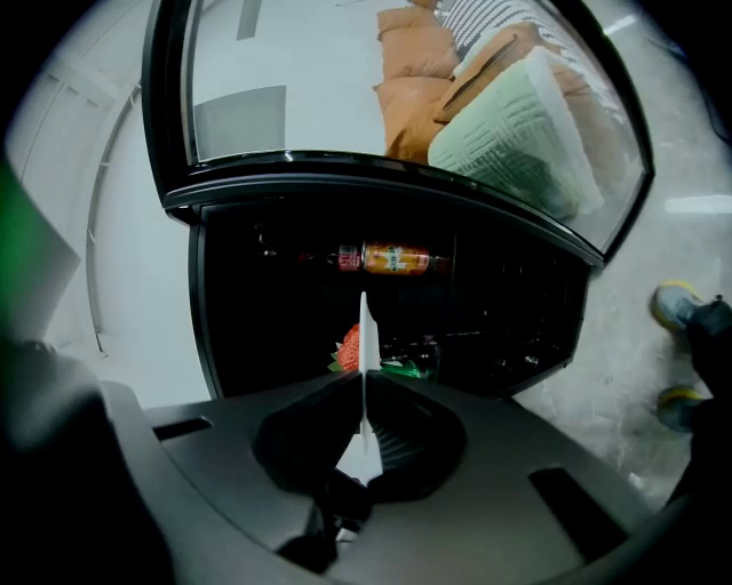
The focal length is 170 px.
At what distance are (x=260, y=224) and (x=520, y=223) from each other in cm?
35.6

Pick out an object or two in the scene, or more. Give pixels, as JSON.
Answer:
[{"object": "plate", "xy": [363, 326]}]

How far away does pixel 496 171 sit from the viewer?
28.3cm

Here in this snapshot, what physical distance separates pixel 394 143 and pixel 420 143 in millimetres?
81

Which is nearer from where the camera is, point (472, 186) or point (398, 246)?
point (472, 186)

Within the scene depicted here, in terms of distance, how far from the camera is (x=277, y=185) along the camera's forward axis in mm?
132

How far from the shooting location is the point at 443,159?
36.1cm

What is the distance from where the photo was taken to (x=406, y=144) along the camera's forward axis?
0.423 meters

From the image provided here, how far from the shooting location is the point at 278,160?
127 mm

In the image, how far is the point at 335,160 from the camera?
0.442ft

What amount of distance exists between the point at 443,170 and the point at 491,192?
6.8 centimetres

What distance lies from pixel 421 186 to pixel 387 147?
485 millimetres

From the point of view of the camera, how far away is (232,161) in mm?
119

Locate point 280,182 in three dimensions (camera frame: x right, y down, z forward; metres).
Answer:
(-0.077, -0.097, 0.131)

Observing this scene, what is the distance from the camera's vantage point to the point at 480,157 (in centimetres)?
27.7

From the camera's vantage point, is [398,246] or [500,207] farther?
[398,246]

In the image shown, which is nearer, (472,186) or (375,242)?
(472,186)

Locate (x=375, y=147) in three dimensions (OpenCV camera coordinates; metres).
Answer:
(0.035, -0.573, 0.580)
